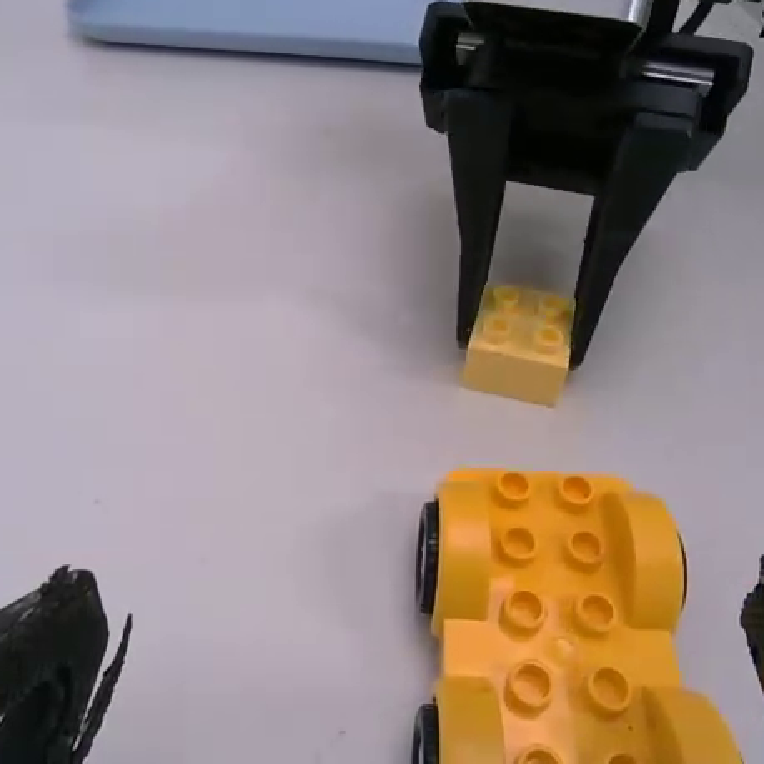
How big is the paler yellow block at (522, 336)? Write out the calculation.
Real span ≈ 3.8 cm
Edge pixels: (510, 396), (532, 290)
Span in the image = sqrt((532 - 510)^2 + (396 - 290)^2) = 108 px
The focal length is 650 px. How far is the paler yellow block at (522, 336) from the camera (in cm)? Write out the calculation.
Distance = focal length * real span / span in the image = 650 * 3.8 / 108 = 22.9 cm
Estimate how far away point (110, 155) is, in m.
0.31
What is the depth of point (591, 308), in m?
0.21
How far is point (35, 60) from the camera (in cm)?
37.6
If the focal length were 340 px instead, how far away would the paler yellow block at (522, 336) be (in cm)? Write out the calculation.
Distance = focal length * real span / span in the image = 340 * 3.8 / 108 = 12.0 cm
